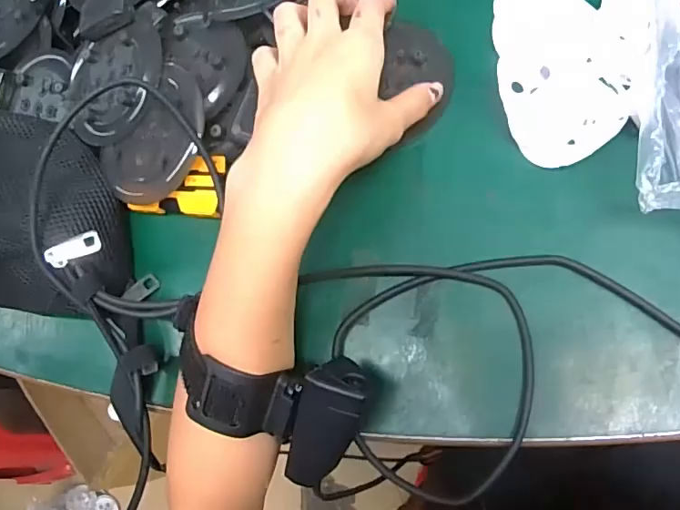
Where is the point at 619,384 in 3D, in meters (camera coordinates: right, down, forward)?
(0.145, 0.073, 0.266)

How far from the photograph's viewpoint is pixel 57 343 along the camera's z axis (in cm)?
37.1

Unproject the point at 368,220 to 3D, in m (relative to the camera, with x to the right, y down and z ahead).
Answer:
(0.016, -0.020, 0.319)

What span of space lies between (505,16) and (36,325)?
0.40m

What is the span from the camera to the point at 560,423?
0.27 meters

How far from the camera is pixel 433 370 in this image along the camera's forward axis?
29.5cm

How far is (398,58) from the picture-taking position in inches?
12.90

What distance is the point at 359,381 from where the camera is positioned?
0.870 feet

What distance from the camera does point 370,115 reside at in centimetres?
25.6

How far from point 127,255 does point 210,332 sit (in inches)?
5.13

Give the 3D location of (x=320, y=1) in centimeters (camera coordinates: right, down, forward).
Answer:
(-1.5, -13.6, 28.2)

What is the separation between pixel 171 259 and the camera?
356 mm

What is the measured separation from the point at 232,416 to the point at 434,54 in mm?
238

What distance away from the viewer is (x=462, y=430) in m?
0.28

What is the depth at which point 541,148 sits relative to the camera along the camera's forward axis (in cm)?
29.3
